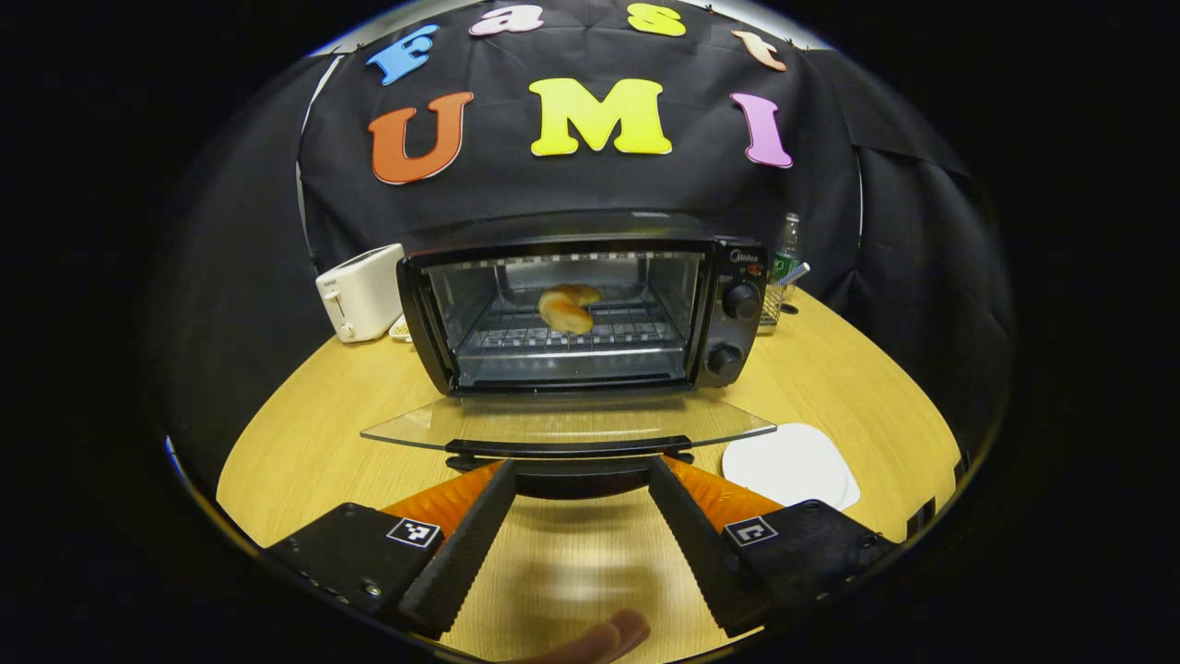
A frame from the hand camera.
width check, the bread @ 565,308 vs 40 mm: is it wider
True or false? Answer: True.
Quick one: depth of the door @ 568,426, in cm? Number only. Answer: 28.8
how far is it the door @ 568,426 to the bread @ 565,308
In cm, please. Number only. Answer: 14.4
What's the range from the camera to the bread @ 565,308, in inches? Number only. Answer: 12.7
